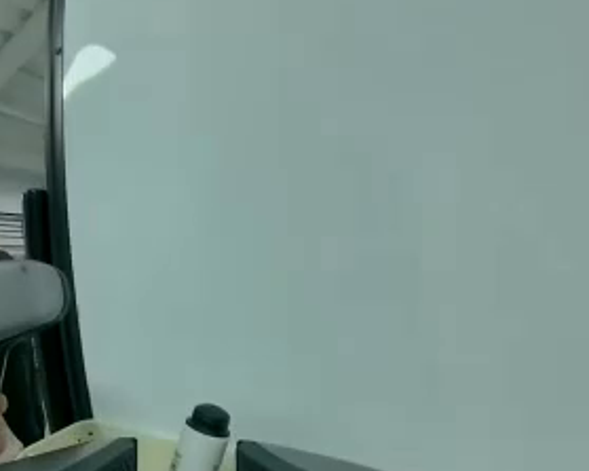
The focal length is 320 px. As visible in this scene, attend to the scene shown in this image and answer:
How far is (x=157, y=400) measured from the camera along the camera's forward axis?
0.145 metres

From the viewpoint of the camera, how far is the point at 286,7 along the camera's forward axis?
0.150 m

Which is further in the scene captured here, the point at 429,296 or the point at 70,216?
the point at 70,216

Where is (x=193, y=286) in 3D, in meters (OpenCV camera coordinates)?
(-0.048, 0.024, 0.148)

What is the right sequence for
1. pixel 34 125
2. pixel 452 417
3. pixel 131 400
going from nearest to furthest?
pixel 452 417
pixel 131 400
pixel 34 125

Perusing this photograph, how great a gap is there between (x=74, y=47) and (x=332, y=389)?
0.269m

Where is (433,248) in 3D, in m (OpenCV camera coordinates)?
(0.055, 0.004, 0.129)

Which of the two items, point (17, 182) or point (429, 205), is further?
point (17, 182)

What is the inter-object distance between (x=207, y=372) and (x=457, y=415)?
11.2 centimetres

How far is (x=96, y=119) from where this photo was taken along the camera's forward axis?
0.170 metres

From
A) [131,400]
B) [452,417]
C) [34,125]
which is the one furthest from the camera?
[34,125]

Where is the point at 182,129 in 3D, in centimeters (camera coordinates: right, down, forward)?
(-5.4, -5.6, 15.7)

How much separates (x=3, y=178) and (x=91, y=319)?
3455mm

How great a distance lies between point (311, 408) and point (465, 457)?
0.228 feet

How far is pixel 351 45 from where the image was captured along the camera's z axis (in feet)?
0.468

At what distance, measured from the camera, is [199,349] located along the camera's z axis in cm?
14.4

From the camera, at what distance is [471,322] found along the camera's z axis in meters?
0.123

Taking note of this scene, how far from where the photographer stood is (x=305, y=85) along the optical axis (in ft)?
0.477

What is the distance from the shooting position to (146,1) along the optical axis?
6.69 inches

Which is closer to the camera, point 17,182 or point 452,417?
point 452,417

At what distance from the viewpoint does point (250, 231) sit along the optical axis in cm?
14.5

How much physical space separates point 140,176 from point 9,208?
11.253 feet

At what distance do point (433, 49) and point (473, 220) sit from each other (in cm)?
7.3
